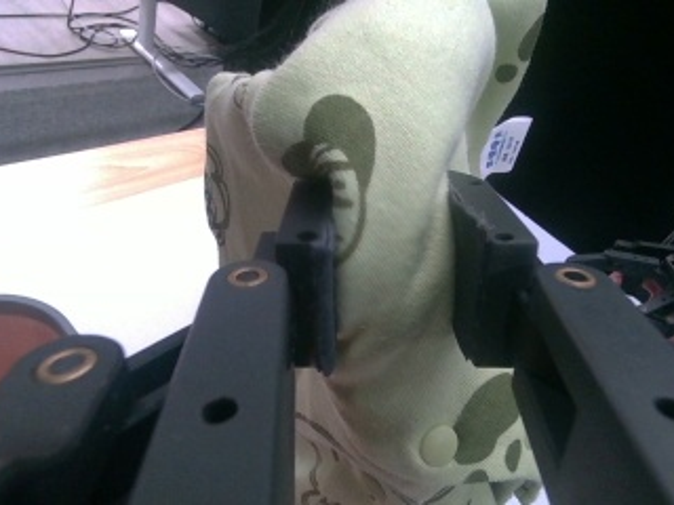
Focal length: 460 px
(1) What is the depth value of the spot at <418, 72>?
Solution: Roughly 3.8 inches from the viewpoint.
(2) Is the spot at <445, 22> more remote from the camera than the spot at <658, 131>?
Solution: No
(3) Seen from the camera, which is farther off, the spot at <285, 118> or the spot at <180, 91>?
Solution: It's the spot at <180, 91>.
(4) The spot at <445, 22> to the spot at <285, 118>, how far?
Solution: ~1.7 inches
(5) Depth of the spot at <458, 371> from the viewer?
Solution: Around 4.2 inches.
